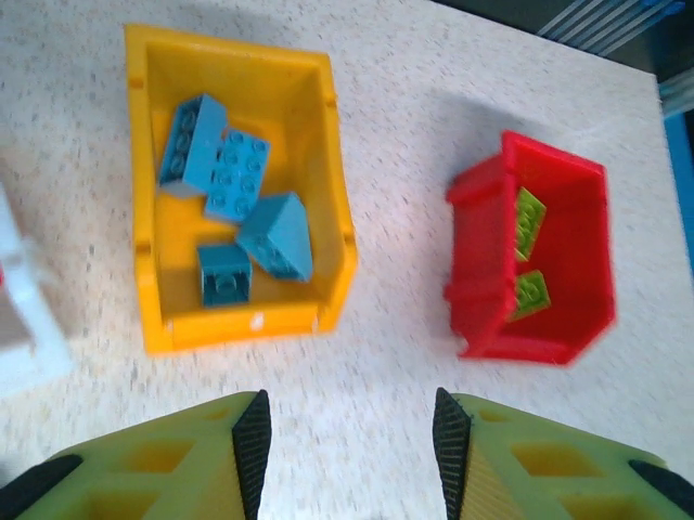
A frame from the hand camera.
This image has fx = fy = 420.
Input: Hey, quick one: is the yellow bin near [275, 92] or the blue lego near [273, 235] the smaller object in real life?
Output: the blue lego
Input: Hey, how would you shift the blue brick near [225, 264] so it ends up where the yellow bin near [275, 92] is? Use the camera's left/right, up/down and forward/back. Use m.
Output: right 0.028m, up 0.118m and forward 0.022m
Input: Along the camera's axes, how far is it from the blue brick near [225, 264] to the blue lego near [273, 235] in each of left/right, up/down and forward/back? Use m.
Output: right 0.031m, up 0.018m and back 0.002m
